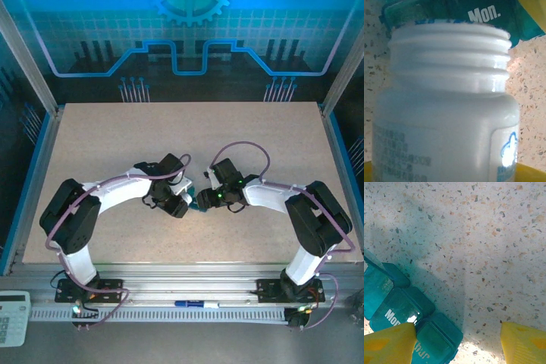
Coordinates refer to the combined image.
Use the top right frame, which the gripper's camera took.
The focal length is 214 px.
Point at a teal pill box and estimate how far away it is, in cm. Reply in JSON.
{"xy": [479, 9], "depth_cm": 9.7}
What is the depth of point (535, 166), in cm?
15.2
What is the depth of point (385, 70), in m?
0.11
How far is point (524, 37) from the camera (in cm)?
10.5
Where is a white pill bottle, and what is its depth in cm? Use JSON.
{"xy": [444, 141], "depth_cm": 5.4}
